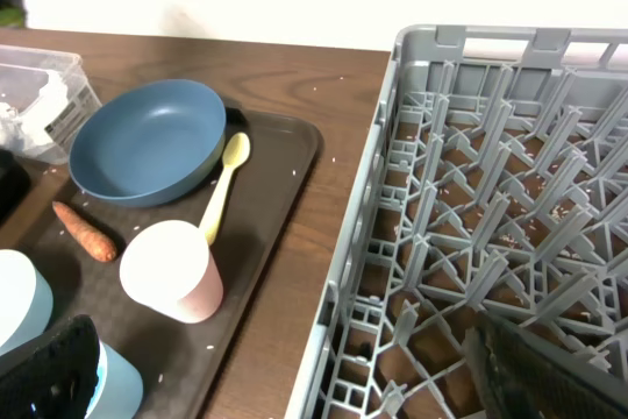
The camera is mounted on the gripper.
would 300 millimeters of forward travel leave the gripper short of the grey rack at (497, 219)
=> no
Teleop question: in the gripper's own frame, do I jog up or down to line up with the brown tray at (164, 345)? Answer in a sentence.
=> In gripper coordinates, pointing straight at the brown tray at (164, 345) requires the gripper to move down.
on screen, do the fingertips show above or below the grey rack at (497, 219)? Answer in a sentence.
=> The fingertips appear below the grey rack at (497, 219) in the picture.
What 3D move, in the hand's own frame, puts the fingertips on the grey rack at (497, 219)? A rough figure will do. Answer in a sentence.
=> In the end effector's own frame, reaching the grey rack at (497, 219) takes a move of 180 millimeters right, 65 millimeters down and 205 millimeters forward.
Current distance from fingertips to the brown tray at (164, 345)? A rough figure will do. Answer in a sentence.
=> The brown tray sits 299 millimeters from the gripper's fingertips.
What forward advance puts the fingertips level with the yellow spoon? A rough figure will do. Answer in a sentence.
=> The axial distance from the jaws to the yellow spoon is 387 millimeters.
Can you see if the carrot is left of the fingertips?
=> yes
